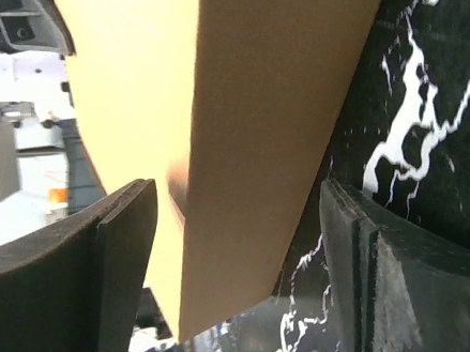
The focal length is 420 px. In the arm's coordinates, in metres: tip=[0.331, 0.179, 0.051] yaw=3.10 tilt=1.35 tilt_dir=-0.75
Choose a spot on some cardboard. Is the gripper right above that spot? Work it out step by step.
Cardboard: at (217, 0)
Where the gripper would land: (237, 186)
Error right in the image ~ 0.043 m (measured in the arm's xy plane; from this camera angle, the point appears left of the landing spot)
Error up in the image ~ 0.057 m
Image right, in the arm's axes = (cos(yaw), sin(yaw)) = (cos(3.10), sin(3.10)) = (-0.999, 0.042)
Image up, in the arm's axes = (-sin(yaw), cos(yaw)) = (-0.042, -0.999)
Move = error right * image right + error up * image up = 0.043 * (-0.999, 0.042) + 0.057 * (-0.042, -0.999) = (-0.045, -0.055) m
New position = tip + move = (0.331, 0.179) + (-0.045, -0.055) = (0.286, 0.124) m
Distance to move = sqrt((-0.045)**2 + (-0.055)**2) = 0.071 m
Lined up (within 0.02 m)? 0.071 >= 0.02, so no
